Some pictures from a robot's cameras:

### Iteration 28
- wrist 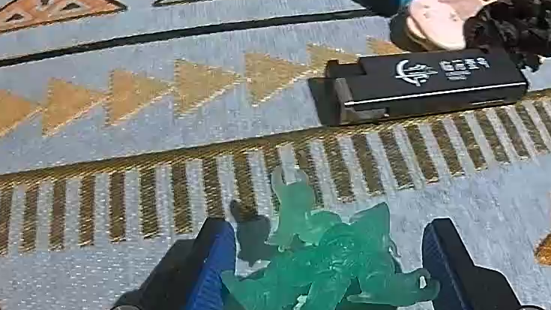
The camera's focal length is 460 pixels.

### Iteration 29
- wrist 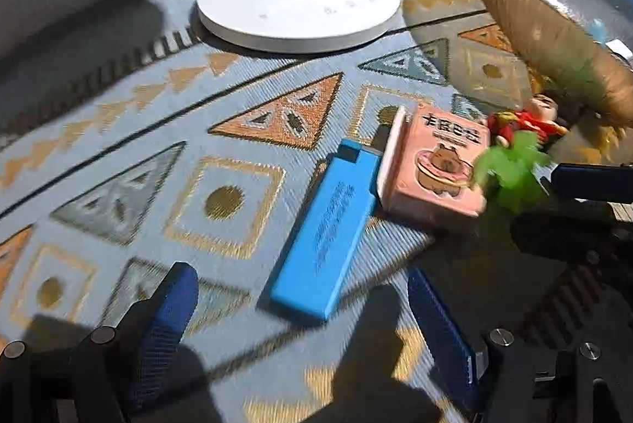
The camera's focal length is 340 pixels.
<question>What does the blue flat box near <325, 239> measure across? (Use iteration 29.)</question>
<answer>2.3 cm.</answer>
